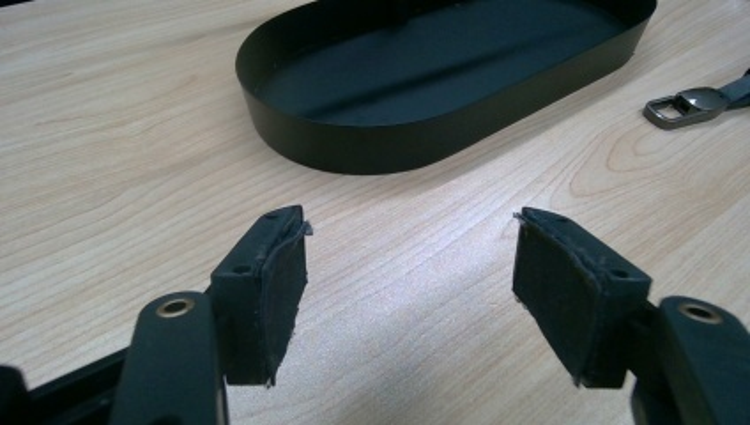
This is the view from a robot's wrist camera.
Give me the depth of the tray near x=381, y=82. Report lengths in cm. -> 24.9cm
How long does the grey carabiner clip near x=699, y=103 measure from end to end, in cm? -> 4.3cm
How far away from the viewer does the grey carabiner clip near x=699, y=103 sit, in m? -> 0.212m
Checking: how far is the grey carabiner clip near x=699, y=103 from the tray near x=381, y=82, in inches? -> 7.2in
